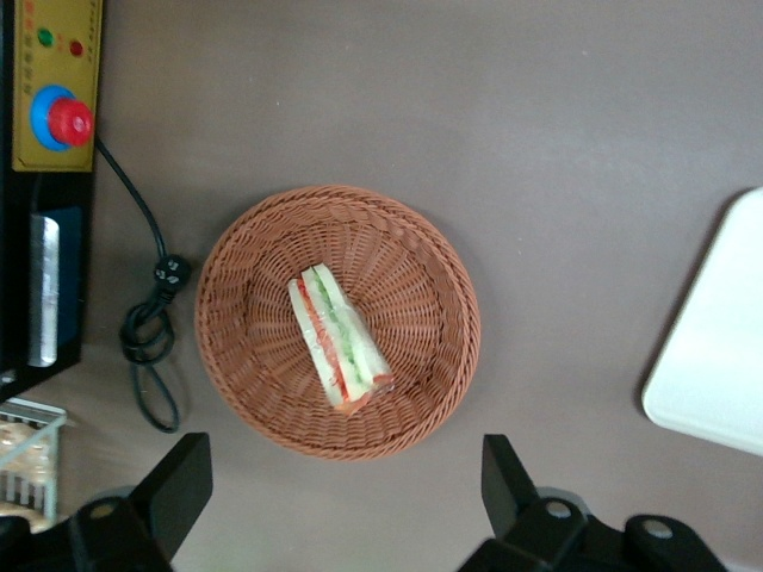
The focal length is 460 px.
Could you tell me the width of the basket (cm)? Round it.
29 cm.

From this vantage point, how far off is the sandwich (cm)? Round it.
43 cm.

